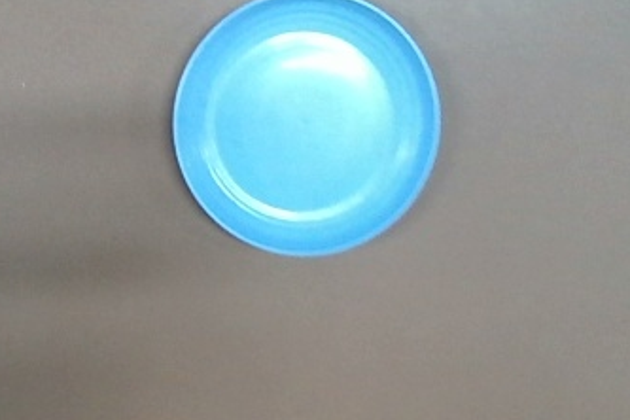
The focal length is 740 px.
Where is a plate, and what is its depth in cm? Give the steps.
Location: (307, 122)
Opposite edges: (171, 122), (441, 122)
Apparent span = 441 - 171 = 270 px
Real span ≈ 20.2 cm
Depth = focal length × real span / apparent span = 740 × 20.2 / 270 = 55.4 cm
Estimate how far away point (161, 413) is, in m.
0.63
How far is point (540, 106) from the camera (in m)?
0.56
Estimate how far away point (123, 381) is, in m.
0.62
